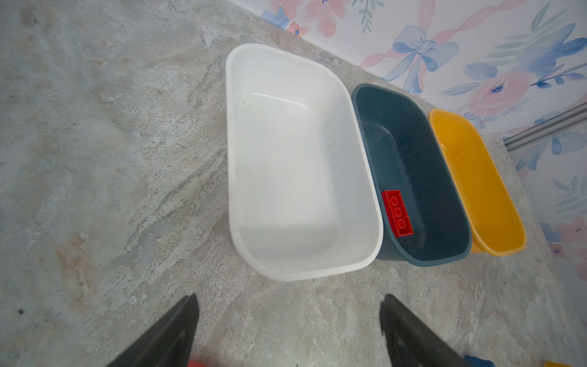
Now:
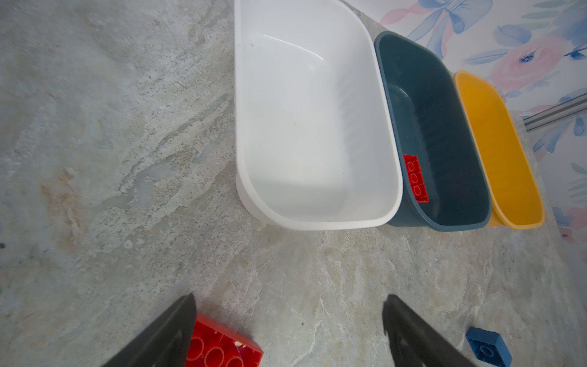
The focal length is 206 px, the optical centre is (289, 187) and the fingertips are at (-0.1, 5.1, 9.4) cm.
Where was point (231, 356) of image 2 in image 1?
out of view
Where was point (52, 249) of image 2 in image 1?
[64, 311]
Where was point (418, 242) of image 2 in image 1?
[407, 273]
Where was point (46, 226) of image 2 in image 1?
[60, 289]
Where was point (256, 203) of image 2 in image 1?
[244, 256]
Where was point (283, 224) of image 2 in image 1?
[270, 277]
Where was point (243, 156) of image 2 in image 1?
[234, 210]
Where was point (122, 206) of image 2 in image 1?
[128, 264]
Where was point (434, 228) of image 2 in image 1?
[416, 265]
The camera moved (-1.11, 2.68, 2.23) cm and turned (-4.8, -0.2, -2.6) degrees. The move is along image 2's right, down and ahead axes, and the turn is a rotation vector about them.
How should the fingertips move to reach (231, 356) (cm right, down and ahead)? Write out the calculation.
Match in image 1: out of view, so can't triangulate
Depth by eye: about 15.0 cm
Right of the camera: about -4.2 cm
Down from the camera: about 11.5 cm
Offset = (right, down, depth) - fingertips = (-4.2, 11.5, 15.0) - (-0.1, 5.1, 9.4) = (-4.1, 6.4, 5.6) cm
Is that point where the fingertips would close? no
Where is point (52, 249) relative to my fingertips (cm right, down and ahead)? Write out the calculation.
Match in image 1: (64, 311)
Lens distortion: small, but non-square pixels can throw off triangulation
Depth by eye: about 14.0 cm
Right of the camera: about -16.2 cm
Down from the camera: about 3.9 cm
Offset = (right, down, depth) - fingertips = (-16.2, 3.9, 14.0) - (-0.1, 5.1, 9.4) = (-16.1, -1.2, 4.6) cm
Is that point where the fingertips would close? no
